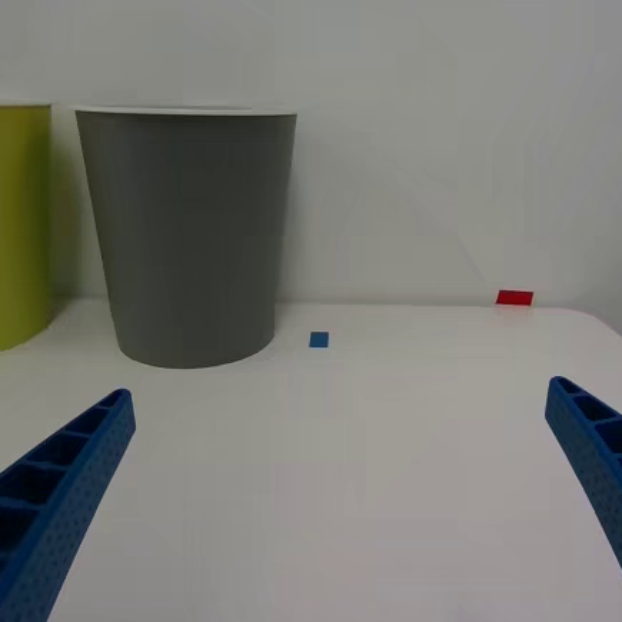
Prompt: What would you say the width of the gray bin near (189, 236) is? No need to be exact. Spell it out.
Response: Seventeen centimetres.

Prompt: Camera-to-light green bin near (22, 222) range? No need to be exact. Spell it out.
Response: Fifty-two centimetres.

